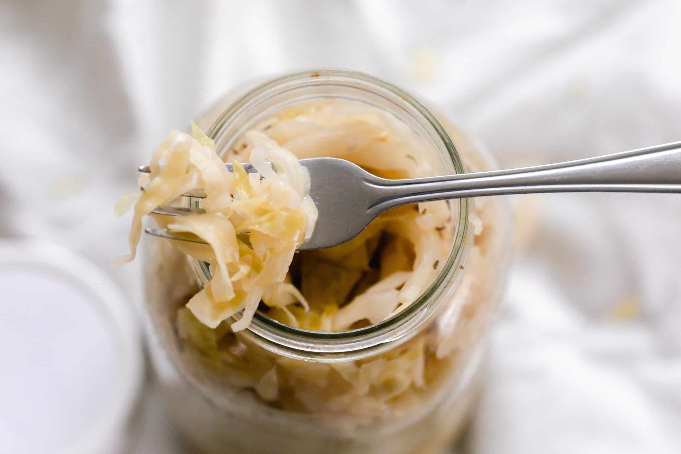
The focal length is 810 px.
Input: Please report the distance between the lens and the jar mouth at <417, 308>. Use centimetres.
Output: The camera is 22.1 cm from the jar mouth at <417, 308>.
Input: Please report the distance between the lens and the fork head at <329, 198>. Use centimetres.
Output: The camera is 22.9 cm from the fork head at <329, 198>.
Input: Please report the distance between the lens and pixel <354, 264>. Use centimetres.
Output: The camera is 25.4 cm from pixel <354, 264>.
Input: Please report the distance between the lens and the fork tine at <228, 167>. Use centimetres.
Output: The camera is 22.5 cm from the fork tine at <228, 167>.
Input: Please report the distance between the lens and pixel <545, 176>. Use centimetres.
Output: The camera is 22.3 cm from pixel <545, 176>.
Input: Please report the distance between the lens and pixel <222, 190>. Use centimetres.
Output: The camera is 21.1 cm from pixel <222, 190>.
